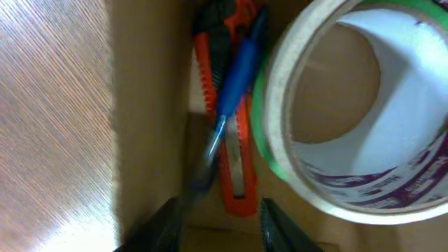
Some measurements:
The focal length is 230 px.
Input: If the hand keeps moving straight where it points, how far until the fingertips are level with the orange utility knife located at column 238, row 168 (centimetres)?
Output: 6 cm
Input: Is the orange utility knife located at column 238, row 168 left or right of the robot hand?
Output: Right
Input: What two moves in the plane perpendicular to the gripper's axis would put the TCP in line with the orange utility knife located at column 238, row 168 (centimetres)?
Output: 1 cm right and 2 cm down
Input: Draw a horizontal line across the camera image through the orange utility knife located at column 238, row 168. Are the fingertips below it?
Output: Yes
